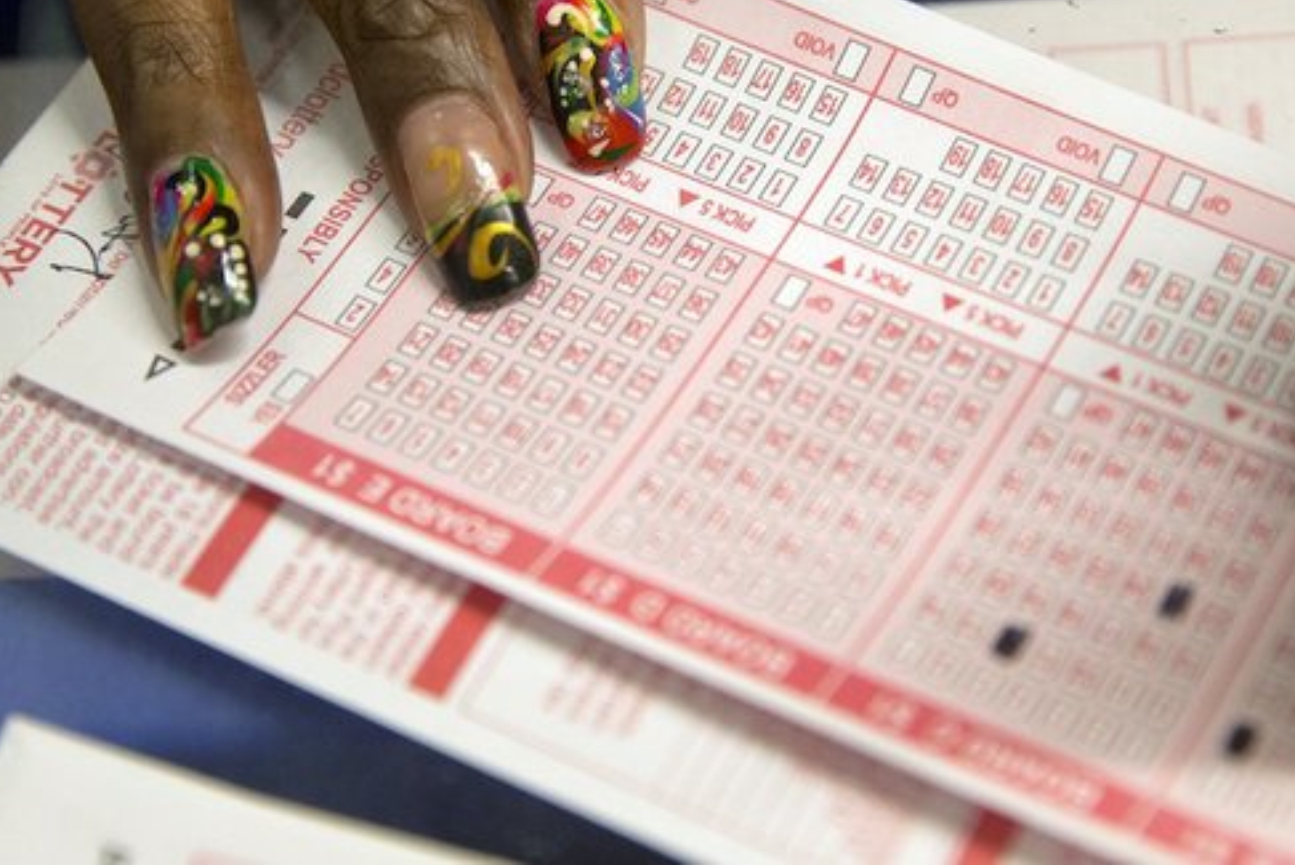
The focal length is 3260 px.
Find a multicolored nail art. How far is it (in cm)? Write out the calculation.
Position in the image: (200, 248)
Edge pixels: (187, 158), (211, 334)
Size in the image = sqrt((211 - 187)^2 + (334 - 158)^2) = 178 px
True size ≈ 1.6 cm
Distance = focal length * true size / size in the image = 3260 * 1.6 / 178 = 29.3 cm
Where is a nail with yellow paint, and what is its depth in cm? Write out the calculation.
Position in the image: (469, 200)
Edge pixels: (434, 99), (501, 299)
Size in the image = sqrt((501 - 434)^2 + (299 - 99)^2) = 211 px
True size ≈ 1.9 cm
Distance = focal length * true size / size in the image = 3260 * 1.9 / 211 = 29.4 cm
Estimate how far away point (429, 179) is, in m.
0.297
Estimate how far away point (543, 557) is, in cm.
27.7
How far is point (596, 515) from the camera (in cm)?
28.0
